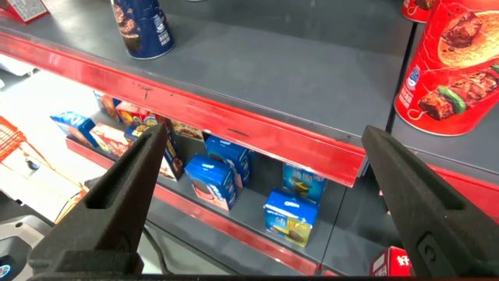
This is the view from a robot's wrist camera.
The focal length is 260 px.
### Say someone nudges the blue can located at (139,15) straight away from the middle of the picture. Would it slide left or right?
left

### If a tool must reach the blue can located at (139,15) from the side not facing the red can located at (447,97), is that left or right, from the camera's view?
left

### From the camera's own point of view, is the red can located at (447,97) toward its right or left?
right

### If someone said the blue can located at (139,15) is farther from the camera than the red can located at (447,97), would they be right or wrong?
right

